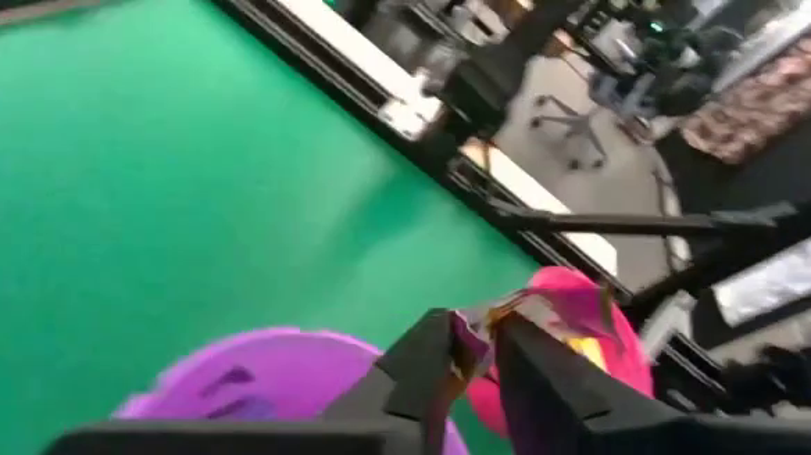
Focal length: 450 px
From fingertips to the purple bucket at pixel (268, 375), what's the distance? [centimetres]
17.2
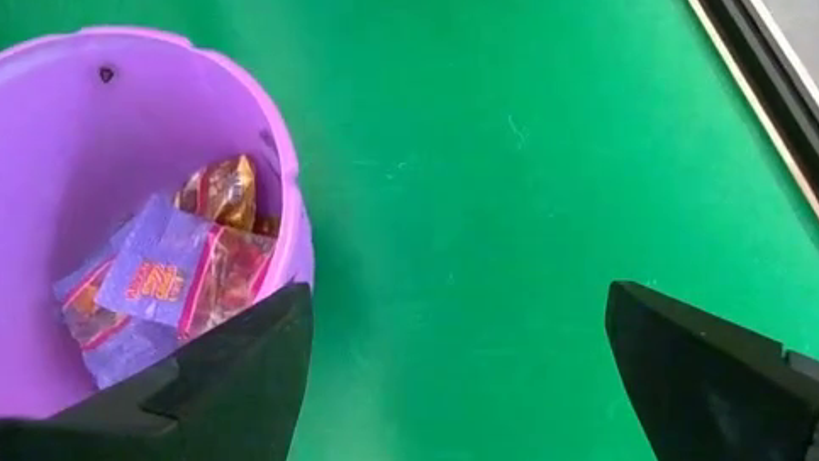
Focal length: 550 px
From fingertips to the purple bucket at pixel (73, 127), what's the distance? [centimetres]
26.6
